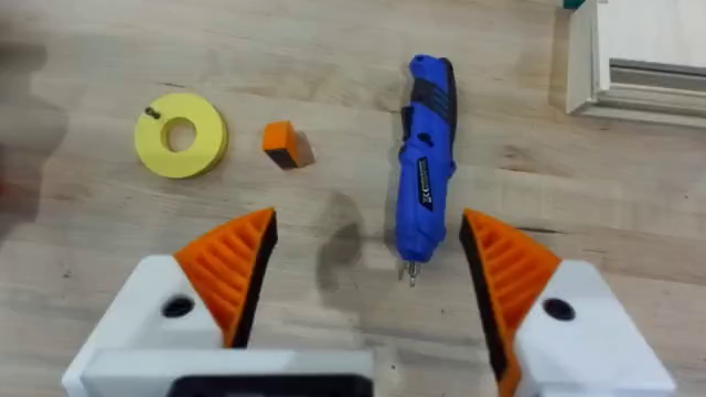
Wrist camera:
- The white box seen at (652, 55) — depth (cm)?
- The camera is 38.1 cm from the white box seen at (652, 55).
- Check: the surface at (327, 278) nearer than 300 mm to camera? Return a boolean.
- False
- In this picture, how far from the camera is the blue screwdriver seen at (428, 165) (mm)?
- Approximately 380 mm.
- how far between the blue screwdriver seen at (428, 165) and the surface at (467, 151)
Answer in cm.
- Close to 7.0 cm.
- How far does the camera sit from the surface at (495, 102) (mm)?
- Depth: 435 mm.
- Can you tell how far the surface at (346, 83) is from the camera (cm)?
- About 43.7 cm.
